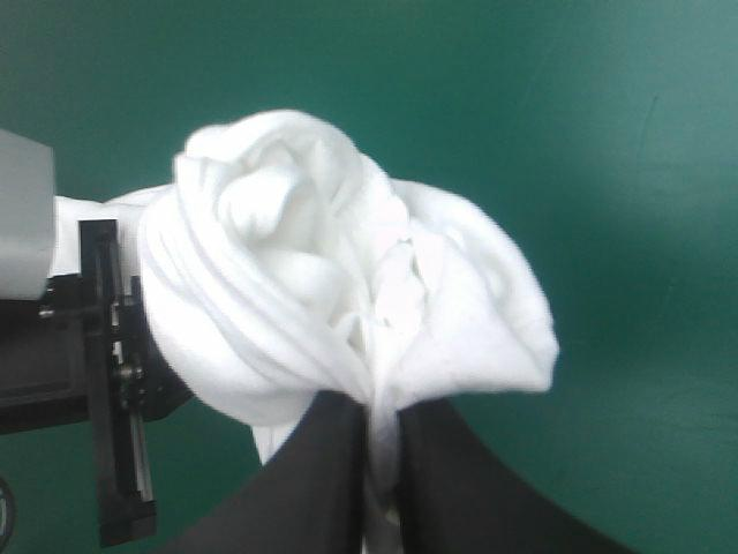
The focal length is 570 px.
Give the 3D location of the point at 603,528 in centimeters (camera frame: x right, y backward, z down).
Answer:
(8.8, -21.4, 10.3)

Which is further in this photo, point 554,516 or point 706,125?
point 706,125

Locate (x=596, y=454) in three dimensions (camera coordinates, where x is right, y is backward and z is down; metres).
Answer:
(0.085, -0.214, 0.076)

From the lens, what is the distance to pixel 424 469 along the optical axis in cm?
7.8

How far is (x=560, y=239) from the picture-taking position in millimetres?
216

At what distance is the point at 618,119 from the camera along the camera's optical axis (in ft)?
0.660

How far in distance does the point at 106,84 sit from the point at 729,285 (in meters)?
0.360

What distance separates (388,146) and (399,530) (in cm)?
18.4

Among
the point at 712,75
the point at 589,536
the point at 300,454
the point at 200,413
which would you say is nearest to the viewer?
the point at 589,536

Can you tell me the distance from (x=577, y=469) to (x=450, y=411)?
0.493 feet

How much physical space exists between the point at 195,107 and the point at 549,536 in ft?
1.016

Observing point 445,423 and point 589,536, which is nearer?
point 589,536

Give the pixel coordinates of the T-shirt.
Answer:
[346, 289]

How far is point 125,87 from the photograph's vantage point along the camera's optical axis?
1.184 feet

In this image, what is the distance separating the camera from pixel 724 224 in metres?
0.186

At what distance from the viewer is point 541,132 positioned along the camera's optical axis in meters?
0.217

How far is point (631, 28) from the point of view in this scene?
197 millimetres

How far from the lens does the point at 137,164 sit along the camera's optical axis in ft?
1.177
